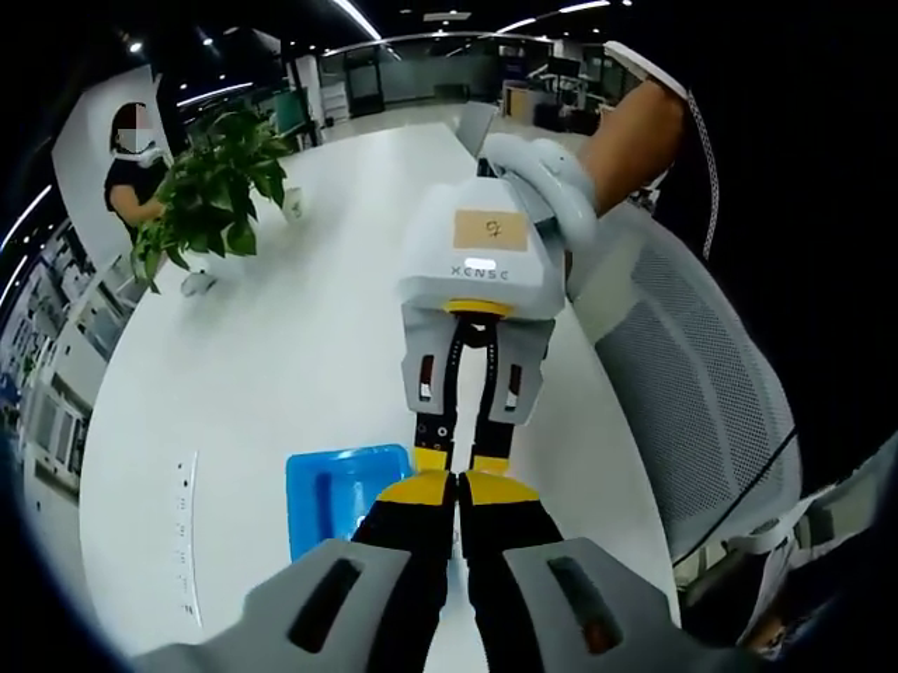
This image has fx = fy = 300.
Imagine someone sliding the blue container at column 334, row 487 over to the tan sticker. Right or left, in the image?
right

To land on the tan sticker, should the blue container at column 334, row 487 move up or down on screen?
up

Would you say the blue container at column 334, row 487 is farther from the viewer than the tan sticker, or closer to the viewer?
farther

